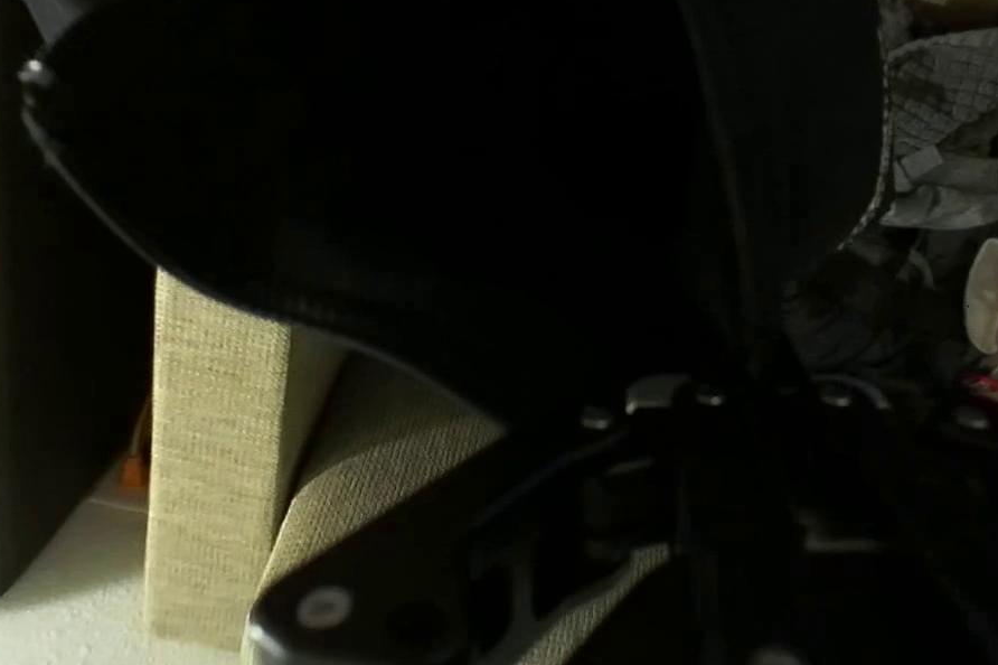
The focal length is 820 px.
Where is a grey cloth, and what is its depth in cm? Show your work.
Position in the image: (960, 72)
Edge pixels: (966, 31), (966, 227)
Size in pixels = 227 - 31 = 196 px
True size ≈ 17.1 cm
Depth = focal length × true size / size in pixels = 820 × 17.1 / 196 = 71.5 cm
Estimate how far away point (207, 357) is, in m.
0.68
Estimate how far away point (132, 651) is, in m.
0.84
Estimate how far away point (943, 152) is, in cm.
69.8
